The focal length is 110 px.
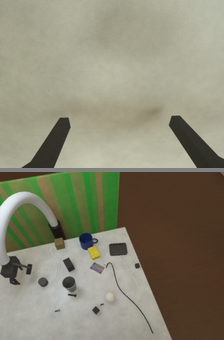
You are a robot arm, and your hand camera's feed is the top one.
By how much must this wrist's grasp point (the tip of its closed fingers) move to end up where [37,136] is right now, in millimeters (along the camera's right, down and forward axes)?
(-101, 32, 36)

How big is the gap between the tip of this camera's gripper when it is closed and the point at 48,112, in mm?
76

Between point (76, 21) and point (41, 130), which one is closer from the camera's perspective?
point (76, 21)

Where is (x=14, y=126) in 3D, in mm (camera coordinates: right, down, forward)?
(-111, 48, 121)

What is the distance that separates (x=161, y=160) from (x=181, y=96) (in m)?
0.12

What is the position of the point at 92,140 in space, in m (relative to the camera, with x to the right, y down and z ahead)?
(-0.026, 0.073, 0.137)

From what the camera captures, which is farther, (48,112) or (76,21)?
(48,112)

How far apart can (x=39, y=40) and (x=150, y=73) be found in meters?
0.09

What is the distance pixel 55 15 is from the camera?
0.226ft

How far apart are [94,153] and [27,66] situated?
0.455 ft

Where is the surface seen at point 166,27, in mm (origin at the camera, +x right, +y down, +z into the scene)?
(38, -39, 73)

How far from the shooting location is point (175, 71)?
0.294 ft

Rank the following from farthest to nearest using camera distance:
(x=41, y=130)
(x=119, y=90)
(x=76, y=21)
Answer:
1. (x=41, y=130)
2. (x=119, y=90)
3. (x=76, y=21)

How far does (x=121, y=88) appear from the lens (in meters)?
0.10

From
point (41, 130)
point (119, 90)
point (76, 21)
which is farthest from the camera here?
point (41, 130)

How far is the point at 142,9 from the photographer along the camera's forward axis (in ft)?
0.22

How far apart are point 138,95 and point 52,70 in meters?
0.08

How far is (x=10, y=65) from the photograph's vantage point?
86 mm

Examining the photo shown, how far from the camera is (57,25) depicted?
72 mm

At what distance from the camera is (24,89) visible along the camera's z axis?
0.10 m

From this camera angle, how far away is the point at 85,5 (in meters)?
0.07

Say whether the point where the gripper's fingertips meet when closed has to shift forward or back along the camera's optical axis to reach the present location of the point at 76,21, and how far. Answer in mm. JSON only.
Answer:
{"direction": "back", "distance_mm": 25}

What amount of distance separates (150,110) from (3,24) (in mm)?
138

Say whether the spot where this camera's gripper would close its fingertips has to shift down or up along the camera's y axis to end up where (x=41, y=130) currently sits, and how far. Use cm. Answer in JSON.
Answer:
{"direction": "down", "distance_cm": 2.2}

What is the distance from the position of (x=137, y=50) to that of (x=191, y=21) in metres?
0.04

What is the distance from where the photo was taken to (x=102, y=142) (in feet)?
0.45
